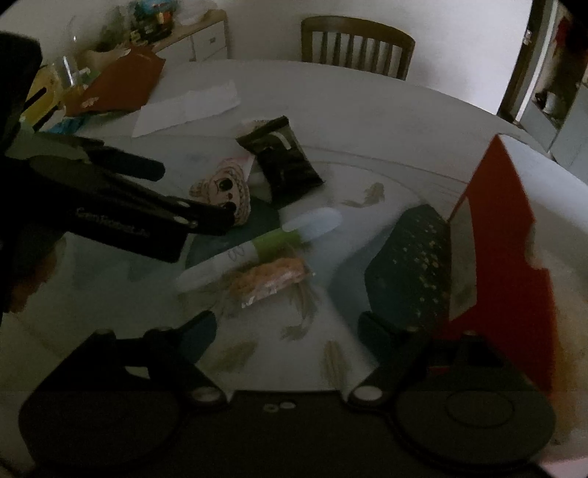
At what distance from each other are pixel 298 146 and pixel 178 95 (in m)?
0.301

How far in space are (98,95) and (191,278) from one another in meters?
0.454

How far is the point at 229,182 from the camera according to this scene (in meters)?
0.211

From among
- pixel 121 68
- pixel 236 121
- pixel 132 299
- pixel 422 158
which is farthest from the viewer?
pixel 121 68

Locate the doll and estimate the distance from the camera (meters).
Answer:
(235, 184), 0.211 meters

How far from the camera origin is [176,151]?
29.7 cm

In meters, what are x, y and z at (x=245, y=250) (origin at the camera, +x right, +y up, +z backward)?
(-0.032, 0.000, -0.201)

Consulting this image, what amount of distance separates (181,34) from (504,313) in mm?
1060

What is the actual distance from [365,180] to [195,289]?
0.192 meters

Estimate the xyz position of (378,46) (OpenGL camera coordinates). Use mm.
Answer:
(359, 815, -825)

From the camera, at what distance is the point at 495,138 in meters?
0.148

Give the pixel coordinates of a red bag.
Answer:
(121, 85)

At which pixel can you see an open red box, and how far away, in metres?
(495, 221), 0.141 metres

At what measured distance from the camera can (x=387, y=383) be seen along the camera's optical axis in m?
0.060

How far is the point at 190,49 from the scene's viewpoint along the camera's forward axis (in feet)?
2.345

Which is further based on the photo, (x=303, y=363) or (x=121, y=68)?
(x=121, y=68)

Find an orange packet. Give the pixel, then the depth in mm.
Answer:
[272,279], 190 mm

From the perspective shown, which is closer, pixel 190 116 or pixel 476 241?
pixel 476 241

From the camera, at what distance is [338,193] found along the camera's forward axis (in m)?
0.255

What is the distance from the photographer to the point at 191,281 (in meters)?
0.196

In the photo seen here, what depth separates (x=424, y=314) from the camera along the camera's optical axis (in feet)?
0.618
